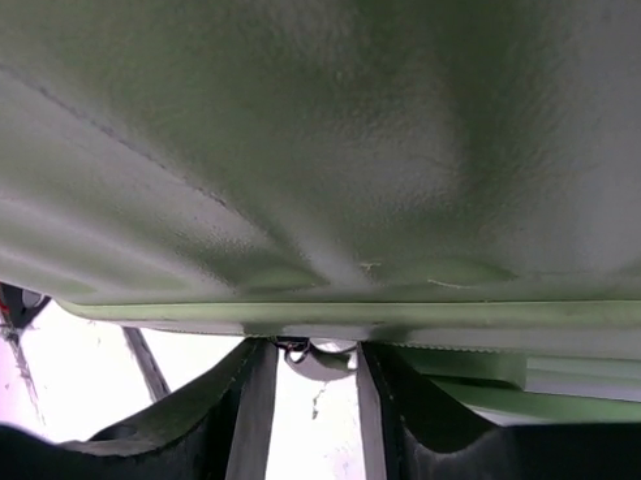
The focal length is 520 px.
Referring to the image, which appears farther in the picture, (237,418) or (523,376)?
(523,376)

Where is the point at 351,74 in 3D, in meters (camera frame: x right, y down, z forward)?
(0.003, -0.018, 0.057)

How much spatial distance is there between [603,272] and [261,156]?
0.055 meters

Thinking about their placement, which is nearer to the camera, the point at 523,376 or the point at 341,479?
the point at 523,376

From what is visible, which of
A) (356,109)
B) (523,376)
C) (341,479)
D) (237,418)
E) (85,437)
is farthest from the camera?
(85,437)

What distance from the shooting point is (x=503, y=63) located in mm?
51

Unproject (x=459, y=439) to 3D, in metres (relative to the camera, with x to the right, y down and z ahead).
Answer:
(0.019, 0.027, 0.068)

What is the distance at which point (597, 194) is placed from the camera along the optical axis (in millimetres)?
64

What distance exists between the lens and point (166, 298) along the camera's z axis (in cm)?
13.2

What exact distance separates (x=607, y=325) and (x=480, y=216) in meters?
0.031

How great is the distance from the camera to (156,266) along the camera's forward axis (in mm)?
112

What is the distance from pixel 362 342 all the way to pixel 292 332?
17 millimetres

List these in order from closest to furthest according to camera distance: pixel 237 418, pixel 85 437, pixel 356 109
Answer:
pixel 356 109, pixel 237 418, pixel 85 437

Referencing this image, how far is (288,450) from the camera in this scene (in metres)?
0.249

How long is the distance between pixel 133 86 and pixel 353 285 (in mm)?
54

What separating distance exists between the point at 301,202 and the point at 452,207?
2.3 cm

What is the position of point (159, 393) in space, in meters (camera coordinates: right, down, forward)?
(-0.096, 0.092, 0.306)

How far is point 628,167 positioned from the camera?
0.059 metres

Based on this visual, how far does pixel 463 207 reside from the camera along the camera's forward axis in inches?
2.88

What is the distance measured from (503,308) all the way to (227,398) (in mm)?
52

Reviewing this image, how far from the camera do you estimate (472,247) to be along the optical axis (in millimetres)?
81

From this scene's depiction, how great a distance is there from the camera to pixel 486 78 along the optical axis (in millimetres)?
53

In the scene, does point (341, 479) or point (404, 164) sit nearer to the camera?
point (404, 164)
